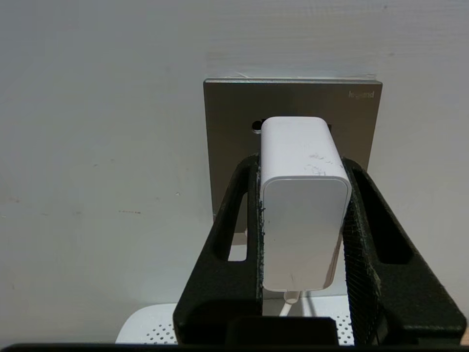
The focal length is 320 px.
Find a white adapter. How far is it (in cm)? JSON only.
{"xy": [305, 182], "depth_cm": 11.0}
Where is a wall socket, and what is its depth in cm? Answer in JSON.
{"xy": [244, 101], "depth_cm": 15.9}
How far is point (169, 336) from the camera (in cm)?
20.8
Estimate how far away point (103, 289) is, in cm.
22.0
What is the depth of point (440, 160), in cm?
19.0
